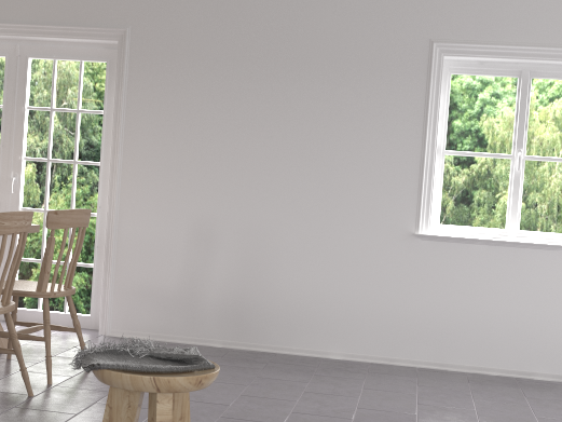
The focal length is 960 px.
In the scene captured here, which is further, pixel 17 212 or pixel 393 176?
pixel 393 176

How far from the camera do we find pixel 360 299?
623 centimetres

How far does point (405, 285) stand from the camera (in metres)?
6.18

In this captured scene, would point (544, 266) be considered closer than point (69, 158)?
Yes

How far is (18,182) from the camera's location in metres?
6.76

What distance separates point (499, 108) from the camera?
20.6 feet

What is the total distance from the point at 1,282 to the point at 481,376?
10.3ft

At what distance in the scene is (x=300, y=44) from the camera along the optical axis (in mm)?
6258

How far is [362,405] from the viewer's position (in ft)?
16.2

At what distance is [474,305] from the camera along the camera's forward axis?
6122mm

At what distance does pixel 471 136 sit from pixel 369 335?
4.80 ft

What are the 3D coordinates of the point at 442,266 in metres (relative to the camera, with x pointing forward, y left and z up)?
(6.15, -1.03, -0.35)

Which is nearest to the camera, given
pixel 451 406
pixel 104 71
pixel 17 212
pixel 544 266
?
pixel 17 212

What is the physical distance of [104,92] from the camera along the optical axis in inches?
263

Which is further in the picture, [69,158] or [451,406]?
[69,158]

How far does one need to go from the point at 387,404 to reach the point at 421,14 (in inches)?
100

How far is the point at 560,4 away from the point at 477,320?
2.04 metres

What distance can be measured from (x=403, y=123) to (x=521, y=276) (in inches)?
48.1

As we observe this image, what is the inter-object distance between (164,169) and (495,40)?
90.5 inches

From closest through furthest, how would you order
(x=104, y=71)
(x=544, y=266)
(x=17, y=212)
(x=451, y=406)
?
1. (x=17, y=212)
2. (x=451, y=406)
3. (x=544, y=266)
4. (x=104, y=71)

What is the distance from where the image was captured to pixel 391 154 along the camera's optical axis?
618 cm

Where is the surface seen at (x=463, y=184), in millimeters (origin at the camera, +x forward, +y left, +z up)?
(6327, -1195, 176)

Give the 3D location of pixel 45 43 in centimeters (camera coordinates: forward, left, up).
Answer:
(672, 166, 118)
